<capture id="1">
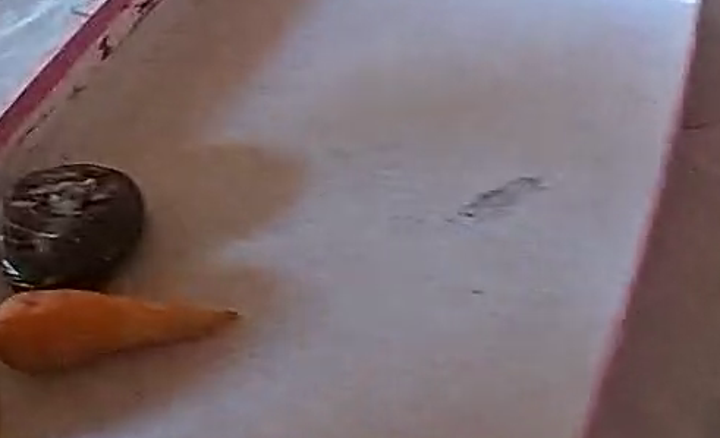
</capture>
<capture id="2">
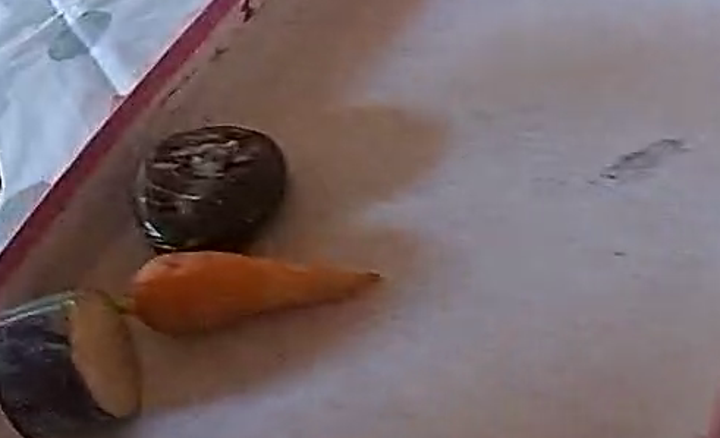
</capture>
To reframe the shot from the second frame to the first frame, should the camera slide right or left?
Right.

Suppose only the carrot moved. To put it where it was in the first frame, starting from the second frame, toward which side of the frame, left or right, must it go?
Left.

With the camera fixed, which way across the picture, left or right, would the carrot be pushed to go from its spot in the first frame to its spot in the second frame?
Right.

